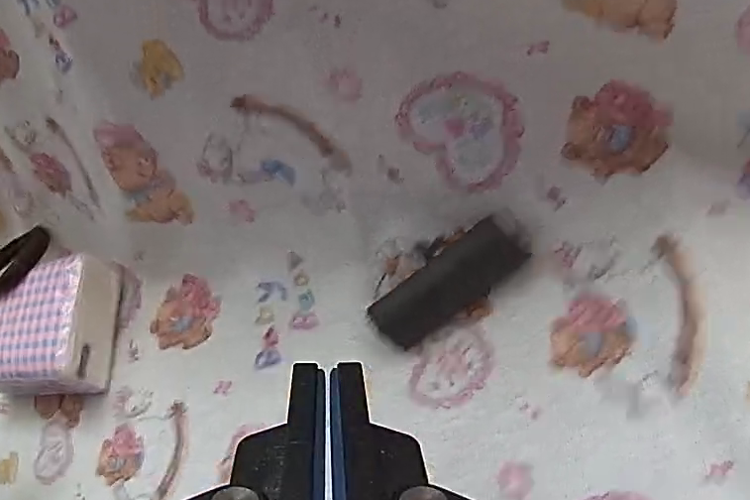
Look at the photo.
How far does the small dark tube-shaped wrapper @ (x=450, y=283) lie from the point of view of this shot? 17.1cm
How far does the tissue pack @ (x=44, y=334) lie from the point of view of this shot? 22.1cm
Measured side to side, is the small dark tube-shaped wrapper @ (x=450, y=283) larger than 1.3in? No
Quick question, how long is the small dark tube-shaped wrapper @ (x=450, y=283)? 4.9cm
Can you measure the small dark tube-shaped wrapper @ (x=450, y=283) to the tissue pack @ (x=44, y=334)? 15.8cm
